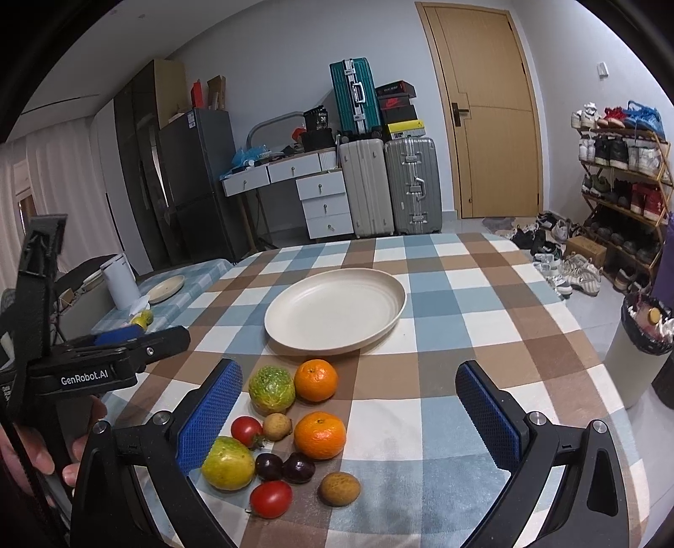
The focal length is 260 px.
**Identify the one closer to the camera: the cream plate near (335, 312) or pixel (360, 477).**
Pixel (360, 477)

**Say whether pixel (505, 306) is located less than 20 cm from the camera that shot this. (yes/no)**
No

**How much distance separates the camera from pixel (384, 189) in centimetres?**
About 171.0 cm

**What's the straight distance from the cream plate near (335, 312) over to pixel (505, 306) in centimetres?**
About 24.7 cm

**Along the viewing direction, how far away is pixel (261, 182) in centimetres?**
About 175.1 cm

